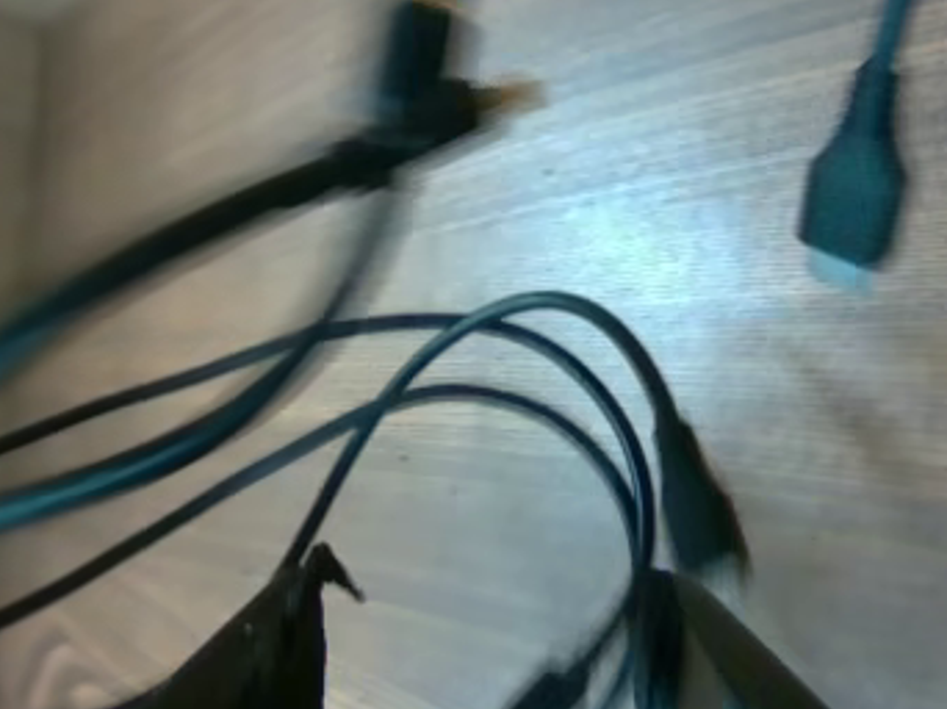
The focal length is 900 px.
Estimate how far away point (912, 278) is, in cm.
28.1
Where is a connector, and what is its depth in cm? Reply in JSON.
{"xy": [854, 198], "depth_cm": 29.6}
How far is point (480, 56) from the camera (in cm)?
43.5
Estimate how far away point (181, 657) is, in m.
0.591
